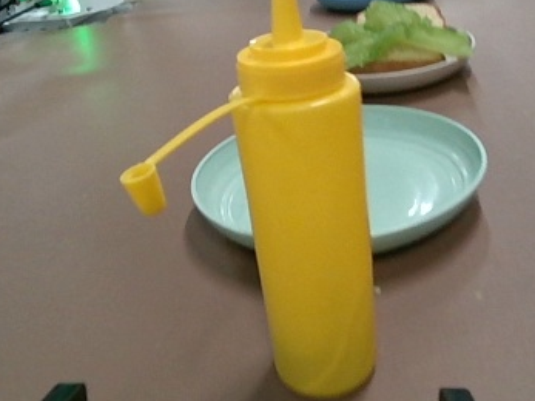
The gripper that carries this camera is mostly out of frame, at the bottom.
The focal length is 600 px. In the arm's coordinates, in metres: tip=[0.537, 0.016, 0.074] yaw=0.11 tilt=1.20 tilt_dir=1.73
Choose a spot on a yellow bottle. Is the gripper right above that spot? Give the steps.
Yellow bottle: at (295, 105)
Going straight down, the gripper lands: below the image
Error right in the image ≈ 0.016 m
Error up in the image ≈ 0.061 m
Image right, in the arm's axes = (cos(yaw), sin(yaw)) = (cos(0.11), sin(0.11)) = (0.994, 0.110)
Image up, in the arm's axes = (-sin(yaw), cos(yaw)) = (-0.110, 0.994)
Move = error right · image right + error up · image up = 0.016 · (0.994, 0.110) + 0.061 · (-0.110, 0.994) = (0.009, 0.062) m
New position = tip + move = (0.537, 0.016) + (0.009, 0.062) = (0.546, 0.078) m
Distance to move = √(0.009² + 0.062²) = 0.063 m
Lined up (within 0.02 m)? 0.063 ≥ 0.02, so no
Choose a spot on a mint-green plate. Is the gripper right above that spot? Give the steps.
Mint-green plate: at (424, 159)
Going straight down, the gripper lands: below the image
Error right in the image ≈ 0.089 m
Error up in the image ≈ 0.266 m
Image right, in the arm's axes = (cos(yaw), sin(yaw)) = (cos(0.11), sin(0.11)) = (0.994, 0.110)
Image up, in the arm's axes = (-sin(yaw), cos(yaw)) = (-0.110, 0.994)
Move = error right · image right + error up · image up = 0.089 · (0.994, 0.110) + 0.266 · (-0.110, 0.994) = (0.059, 0.274) m
New position = tip + move = (0.537, 0.016) + (0.059, 0.274) = (0.596, 0.290) m
Distance to move = √(0.059² + 0.274²) = 0.280 m
Lined up (within 0.02 m)? 0.280 ≥ 0.02, so no
